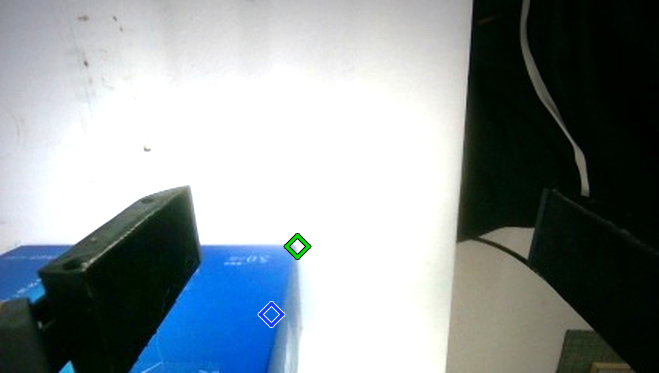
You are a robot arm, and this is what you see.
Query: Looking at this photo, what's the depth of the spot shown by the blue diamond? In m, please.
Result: 0.205 m
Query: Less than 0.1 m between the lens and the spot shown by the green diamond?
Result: nope
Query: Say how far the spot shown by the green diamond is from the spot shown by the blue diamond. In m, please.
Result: 0.095 m
